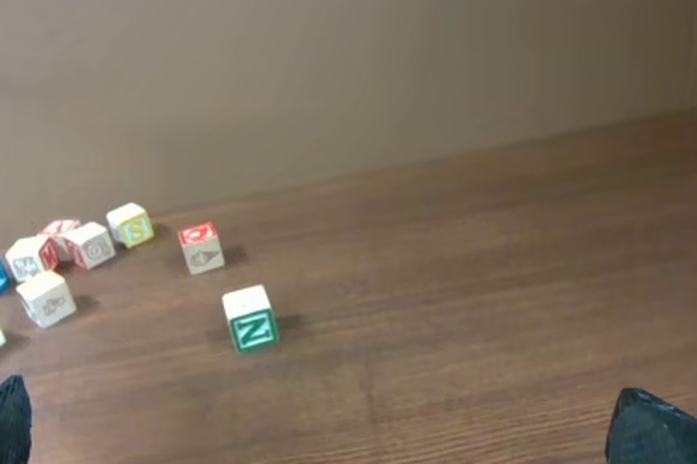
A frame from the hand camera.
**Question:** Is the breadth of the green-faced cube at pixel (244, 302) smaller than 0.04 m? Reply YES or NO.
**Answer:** YES

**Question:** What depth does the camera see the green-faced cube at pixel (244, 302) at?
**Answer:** 0.408 m

